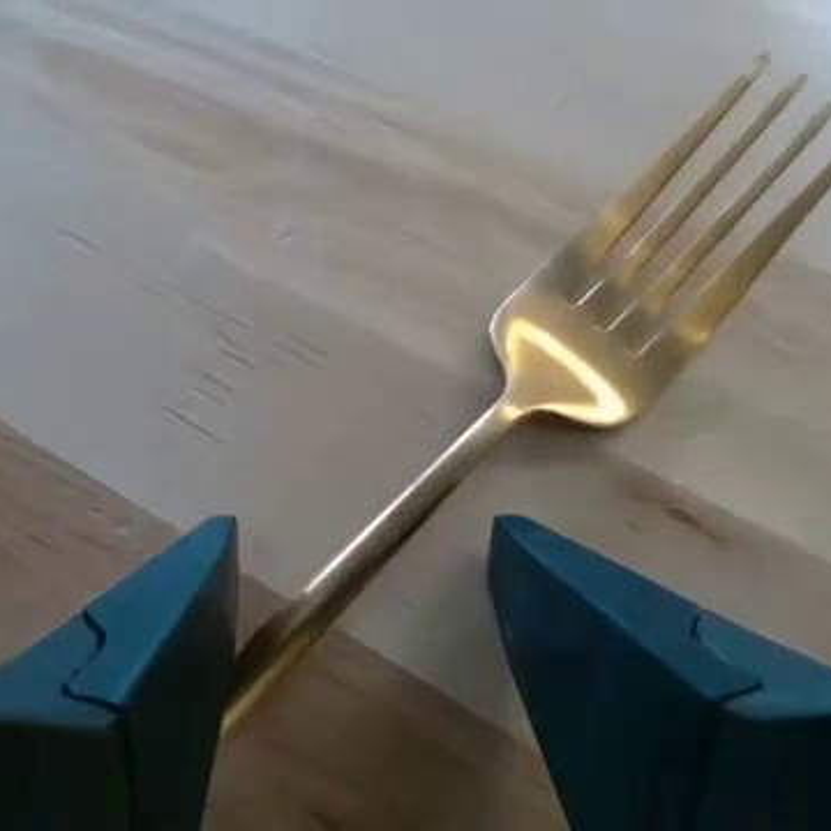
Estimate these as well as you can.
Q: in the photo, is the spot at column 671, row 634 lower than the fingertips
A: Yes.
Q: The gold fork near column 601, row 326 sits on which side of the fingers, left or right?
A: Should be right.
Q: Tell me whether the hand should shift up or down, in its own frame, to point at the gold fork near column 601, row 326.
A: Move up.
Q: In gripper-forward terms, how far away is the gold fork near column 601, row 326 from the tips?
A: The gold fork near column 601, row 326 is 0.7 in ahead.
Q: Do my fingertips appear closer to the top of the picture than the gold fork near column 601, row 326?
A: No.
